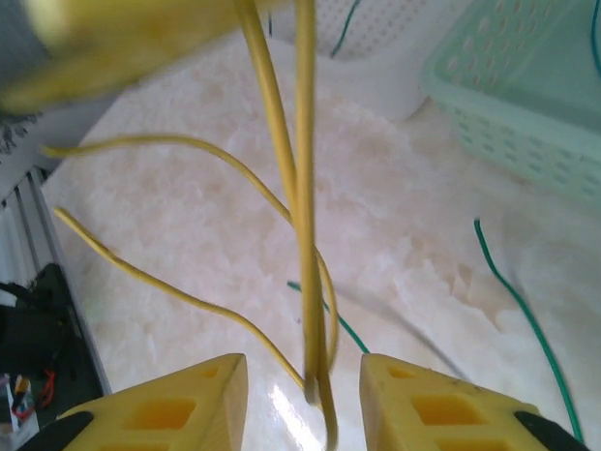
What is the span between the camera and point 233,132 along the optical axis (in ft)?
1.28

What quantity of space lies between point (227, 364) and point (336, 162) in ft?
0.83

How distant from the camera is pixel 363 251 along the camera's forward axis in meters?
0.28

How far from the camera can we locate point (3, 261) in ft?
1.68

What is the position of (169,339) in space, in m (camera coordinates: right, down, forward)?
(-0.113, 0.099, 0.329)

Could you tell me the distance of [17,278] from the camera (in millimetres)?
478

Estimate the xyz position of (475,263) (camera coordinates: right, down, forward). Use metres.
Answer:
(0.110, 0.024, 0.238)

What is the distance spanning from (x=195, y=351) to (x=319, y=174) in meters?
0.18

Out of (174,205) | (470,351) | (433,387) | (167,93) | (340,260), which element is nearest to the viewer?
(433,387)

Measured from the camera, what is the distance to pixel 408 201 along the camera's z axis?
27.4 centimetres

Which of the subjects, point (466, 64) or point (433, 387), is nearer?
point (433, 387)

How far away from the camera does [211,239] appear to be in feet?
1.15

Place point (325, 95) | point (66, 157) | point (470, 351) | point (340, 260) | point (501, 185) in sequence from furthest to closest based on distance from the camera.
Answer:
1. point (66, 157)
2. point (325, 95)
3. point (340, 260)
4. point (501, 185)
5. point (470, 351)

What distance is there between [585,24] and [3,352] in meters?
0.52

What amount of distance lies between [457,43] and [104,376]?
38.7 cm

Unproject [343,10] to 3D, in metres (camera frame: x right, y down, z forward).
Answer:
(0.042, -0.213, 0.375)

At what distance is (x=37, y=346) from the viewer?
35.3 centimetres

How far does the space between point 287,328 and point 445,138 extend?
7.15 inches

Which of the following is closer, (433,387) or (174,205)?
(433,387)

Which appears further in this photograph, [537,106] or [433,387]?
[537,106]

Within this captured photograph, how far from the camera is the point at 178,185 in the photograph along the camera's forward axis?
40.0 cm

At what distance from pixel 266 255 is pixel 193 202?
0.372 ft

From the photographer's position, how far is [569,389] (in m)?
0.19
